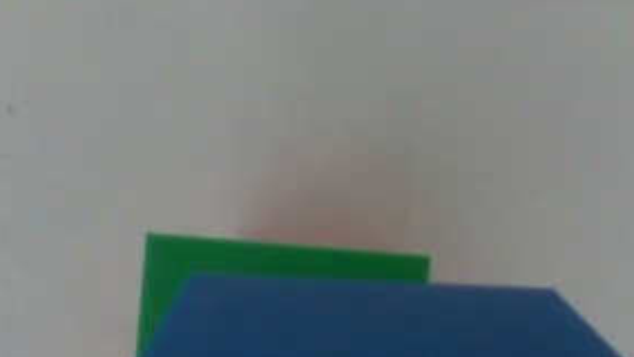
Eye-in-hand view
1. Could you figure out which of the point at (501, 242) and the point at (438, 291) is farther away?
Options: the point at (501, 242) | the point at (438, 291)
the point at (501, 242)
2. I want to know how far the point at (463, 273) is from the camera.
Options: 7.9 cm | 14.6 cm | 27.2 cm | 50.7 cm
27.2 cm
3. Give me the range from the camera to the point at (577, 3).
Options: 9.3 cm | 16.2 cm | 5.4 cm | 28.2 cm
28.2 cm
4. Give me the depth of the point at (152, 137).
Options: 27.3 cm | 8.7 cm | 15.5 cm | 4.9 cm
27.3 cm
